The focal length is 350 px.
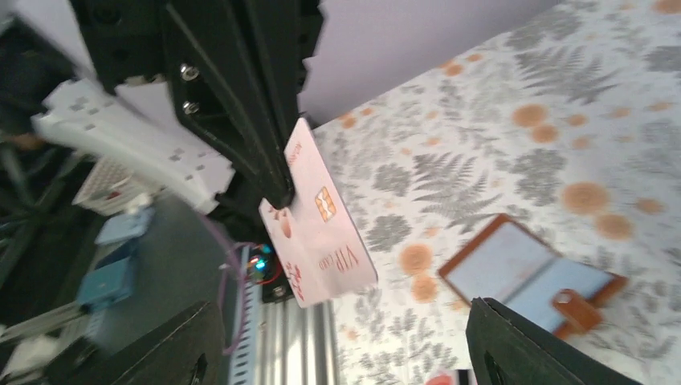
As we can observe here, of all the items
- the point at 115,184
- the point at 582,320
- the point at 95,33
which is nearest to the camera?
the point at 95,33

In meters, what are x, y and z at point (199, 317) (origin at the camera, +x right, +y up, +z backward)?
(-0.034, -0.029, -0.083)

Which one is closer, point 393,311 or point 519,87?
point 393,311

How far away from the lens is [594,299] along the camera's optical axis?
27.4 cm

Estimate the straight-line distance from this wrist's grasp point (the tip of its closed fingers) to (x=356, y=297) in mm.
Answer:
353

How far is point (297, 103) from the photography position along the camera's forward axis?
0.13 metres

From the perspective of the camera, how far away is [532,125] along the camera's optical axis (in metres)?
0.46

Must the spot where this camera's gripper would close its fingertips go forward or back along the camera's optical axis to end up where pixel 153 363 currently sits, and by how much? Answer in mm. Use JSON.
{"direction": "back", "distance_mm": 31}

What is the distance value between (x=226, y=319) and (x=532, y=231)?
0.43 metres

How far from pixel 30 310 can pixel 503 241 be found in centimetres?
299.8

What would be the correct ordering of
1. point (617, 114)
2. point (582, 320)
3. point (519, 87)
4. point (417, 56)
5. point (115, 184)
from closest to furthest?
point (582, 320)
point (617, 114)
point (519, 87)
point (417, 56)
point (115, 184)

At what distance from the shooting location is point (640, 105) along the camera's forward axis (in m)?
0.40

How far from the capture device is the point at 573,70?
1.548 ft

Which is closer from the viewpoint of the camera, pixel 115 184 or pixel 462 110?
pixel 462 110

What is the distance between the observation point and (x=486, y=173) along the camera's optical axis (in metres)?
0.45

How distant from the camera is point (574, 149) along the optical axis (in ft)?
1.34

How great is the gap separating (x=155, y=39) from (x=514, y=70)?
53.4cm

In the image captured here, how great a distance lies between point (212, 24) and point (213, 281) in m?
0.53

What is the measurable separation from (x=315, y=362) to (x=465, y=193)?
0.28 m

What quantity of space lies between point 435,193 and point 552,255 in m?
0.16

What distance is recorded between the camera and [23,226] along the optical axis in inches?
106.38

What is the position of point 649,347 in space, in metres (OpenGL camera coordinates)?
(0.253, -0.125, -0.281)

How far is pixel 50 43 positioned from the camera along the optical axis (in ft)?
1.15

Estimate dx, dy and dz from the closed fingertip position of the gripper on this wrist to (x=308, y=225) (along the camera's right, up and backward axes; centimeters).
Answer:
(-1.3, 2.3, -2.4)

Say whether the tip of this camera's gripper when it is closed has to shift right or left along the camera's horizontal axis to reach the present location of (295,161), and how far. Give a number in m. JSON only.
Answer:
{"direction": "left", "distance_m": 0.017}

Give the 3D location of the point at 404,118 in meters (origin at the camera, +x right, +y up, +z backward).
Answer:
(0.105, 0.130, -0.581)
